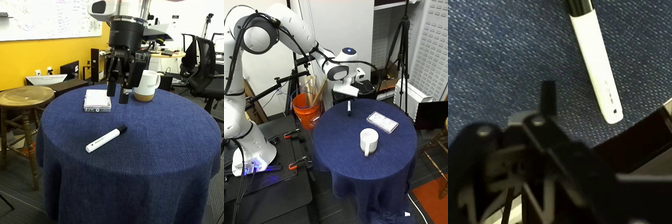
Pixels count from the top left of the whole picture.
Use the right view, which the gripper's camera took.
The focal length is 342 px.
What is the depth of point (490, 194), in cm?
11.5
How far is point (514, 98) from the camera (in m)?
0.286
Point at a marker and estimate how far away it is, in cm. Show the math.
Pixel: (592, 47)
Endpoints: (579, 47), (603, 40)
Apparent size = sqrt((603 - 579)^2 + (47 - 40)^2) = 25 px
True size: about 1.9 cm
Distance = focal length * true size / apparent size = 342 * 1.9 / 25 = 26.0 cm
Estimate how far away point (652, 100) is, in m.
0.309
